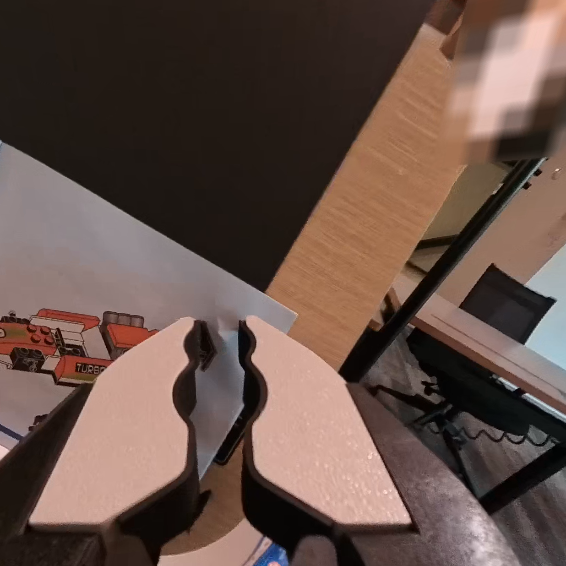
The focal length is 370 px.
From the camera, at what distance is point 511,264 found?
4698 mm

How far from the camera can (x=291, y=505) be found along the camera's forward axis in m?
0.06

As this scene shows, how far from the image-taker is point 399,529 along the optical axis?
6.1 centimetres

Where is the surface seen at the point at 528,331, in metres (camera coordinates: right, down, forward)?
(1.371, 0.311, 2.365)

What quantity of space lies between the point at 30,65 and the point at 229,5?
7.6 cm

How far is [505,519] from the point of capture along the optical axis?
2.03 metres

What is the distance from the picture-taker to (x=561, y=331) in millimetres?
4344

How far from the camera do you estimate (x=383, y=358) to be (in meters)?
3.17

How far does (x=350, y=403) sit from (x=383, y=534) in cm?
3.2

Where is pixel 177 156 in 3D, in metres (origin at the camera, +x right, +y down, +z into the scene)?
(-0.040, -0.046, 0.142)

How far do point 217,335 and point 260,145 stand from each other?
0.233 ft

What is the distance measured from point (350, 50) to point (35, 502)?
16.8 centimetres

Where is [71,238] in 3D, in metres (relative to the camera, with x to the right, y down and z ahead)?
(-0.080, -0.017, 0.133)

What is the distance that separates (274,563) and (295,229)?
292mm

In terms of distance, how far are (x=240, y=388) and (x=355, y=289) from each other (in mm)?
56

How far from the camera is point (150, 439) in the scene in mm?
71

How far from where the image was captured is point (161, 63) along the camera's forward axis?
14.5 centimetres

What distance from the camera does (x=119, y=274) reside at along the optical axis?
13.3 centimetres
